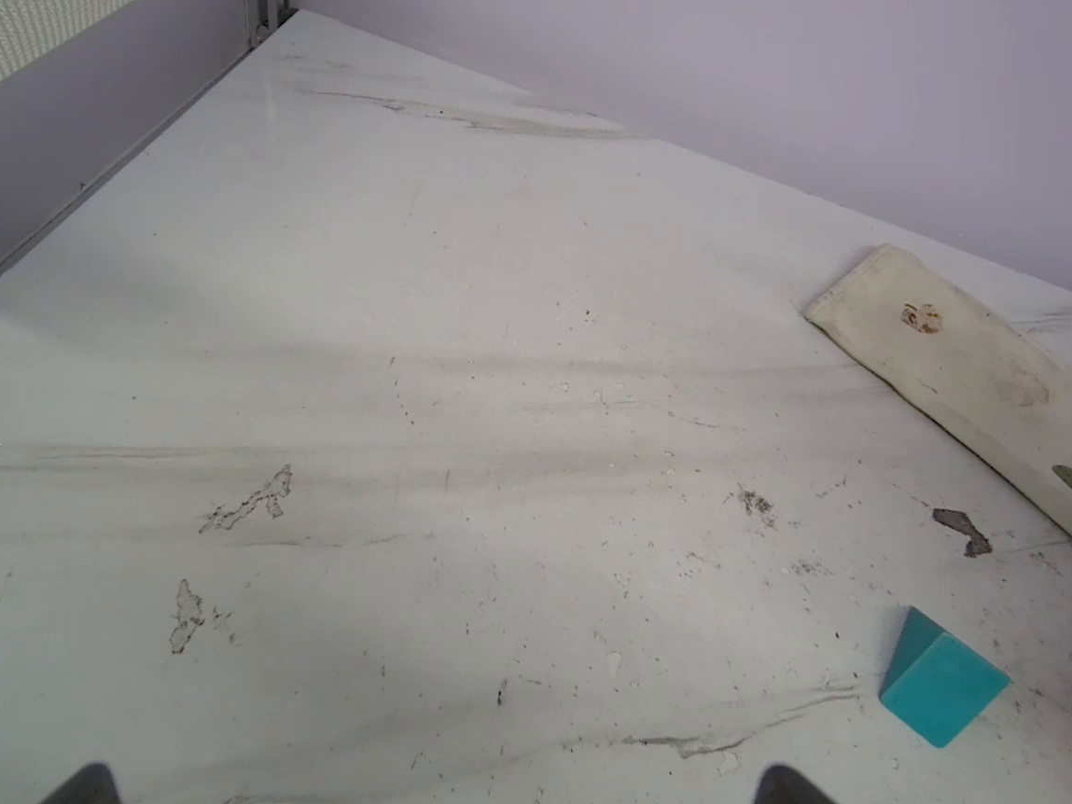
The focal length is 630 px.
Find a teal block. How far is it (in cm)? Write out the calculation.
Position in the image: (940, 681)
Edge pixels: (901, 719), (962, 642)
Size in pixels = sqrt((962 - 901)**2 + (719 - 642)**2) = 98 px
Physical size ~ 4.0 cm
Distance from the camera = focal length * physical size / size in pixels = 630 * 4.0 / 98 = 25.7 cm
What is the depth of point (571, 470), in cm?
32.2
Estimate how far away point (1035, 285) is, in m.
0.489
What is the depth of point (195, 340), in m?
0.327
